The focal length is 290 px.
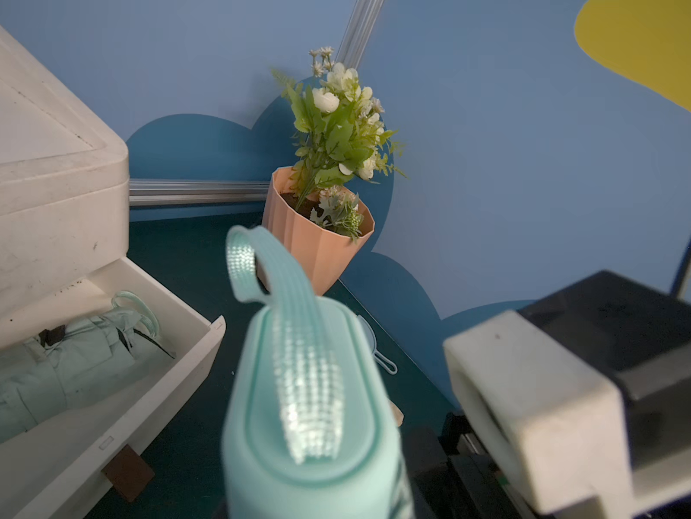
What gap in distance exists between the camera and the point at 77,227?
0.690 feet

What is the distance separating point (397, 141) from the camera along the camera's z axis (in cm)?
61.2

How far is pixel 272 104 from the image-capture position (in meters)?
0.59

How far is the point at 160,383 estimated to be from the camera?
0.705 feet

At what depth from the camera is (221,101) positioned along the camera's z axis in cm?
51.8

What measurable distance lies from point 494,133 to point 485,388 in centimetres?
52.8

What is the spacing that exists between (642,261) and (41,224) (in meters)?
0.66

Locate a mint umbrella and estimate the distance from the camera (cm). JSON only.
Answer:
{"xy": [44, 381], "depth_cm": 18.8}

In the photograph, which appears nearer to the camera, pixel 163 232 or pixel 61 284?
pixel 61 284

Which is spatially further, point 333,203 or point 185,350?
point 333,203

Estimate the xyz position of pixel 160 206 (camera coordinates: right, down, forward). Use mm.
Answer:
(-342, -90, 517)

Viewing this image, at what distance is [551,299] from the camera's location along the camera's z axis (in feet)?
0.27

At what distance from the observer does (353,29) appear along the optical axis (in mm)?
602

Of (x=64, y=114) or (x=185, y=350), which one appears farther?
(x=185, y=350)

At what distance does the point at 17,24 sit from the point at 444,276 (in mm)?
680

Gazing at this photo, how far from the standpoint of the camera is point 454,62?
1.715ft

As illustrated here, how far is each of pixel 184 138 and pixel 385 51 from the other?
0.41 m

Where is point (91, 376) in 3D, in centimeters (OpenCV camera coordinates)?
(-20.4, 8.7, 21.1)
